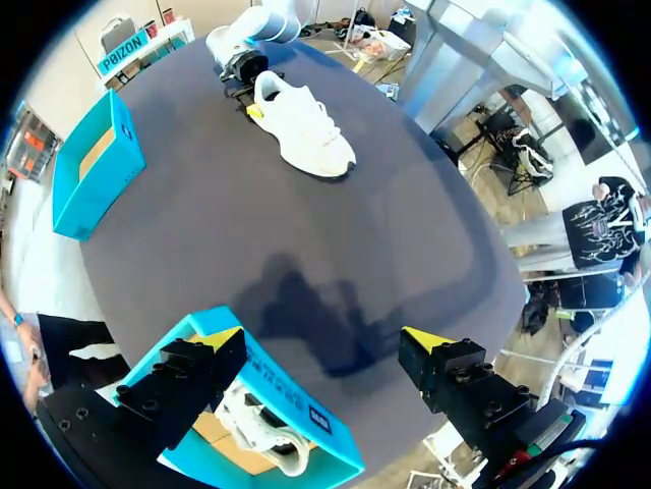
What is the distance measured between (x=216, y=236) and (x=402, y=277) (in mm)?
375

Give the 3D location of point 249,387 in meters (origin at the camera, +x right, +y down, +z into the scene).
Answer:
(-0.092, 0.171, 0.216)

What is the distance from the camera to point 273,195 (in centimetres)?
40.3

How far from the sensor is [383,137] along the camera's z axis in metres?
0.461

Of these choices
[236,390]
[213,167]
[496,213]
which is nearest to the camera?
[236,390]

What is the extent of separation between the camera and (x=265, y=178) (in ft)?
1.333

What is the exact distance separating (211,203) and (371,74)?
2038 mm

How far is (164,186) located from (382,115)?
0.567 m

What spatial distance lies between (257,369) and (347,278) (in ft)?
0.738

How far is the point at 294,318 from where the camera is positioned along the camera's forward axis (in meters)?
0.373

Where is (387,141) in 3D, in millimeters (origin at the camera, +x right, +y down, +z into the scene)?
(153, -263, 460)

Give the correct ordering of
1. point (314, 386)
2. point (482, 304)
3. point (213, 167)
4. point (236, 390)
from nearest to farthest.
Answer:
1. point (236, 390)
2. point (314, 386)
3. point (213, 167)
4. point (482, 304)

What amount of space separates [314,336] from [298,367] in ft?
0.226

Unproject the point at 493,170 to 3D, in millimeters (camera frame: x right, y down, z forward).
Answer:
(1695, -788, 1543)

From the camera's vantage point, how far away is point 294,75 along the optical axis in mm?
464

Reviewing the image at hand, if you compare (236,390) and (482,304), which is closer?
(236,390)

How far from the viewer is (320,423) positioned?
27.1 cm

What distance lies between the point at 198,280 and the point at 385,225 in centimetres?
38.4

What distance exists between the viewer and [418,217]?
439mm

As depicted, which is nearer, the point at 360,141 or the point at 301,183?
the point at 301,183

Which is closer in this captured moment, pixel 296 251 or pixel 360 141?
pixel 296 251

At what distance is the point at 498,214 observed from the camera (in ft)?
4.754

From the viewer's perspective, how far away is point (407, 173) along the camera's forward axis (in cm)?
45.3
